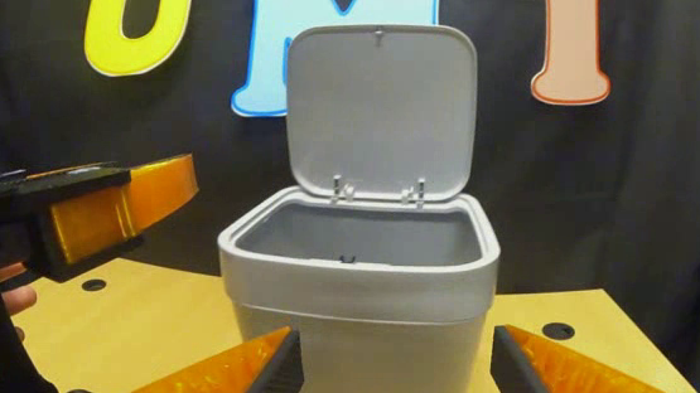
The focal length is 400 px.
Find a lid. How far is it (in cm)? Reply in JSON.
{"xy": [379, 77], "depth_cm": 37.5}
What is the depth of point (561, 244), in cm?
67.0
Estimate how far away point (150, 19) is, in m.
0.599
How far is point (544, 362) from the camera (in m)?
0.113
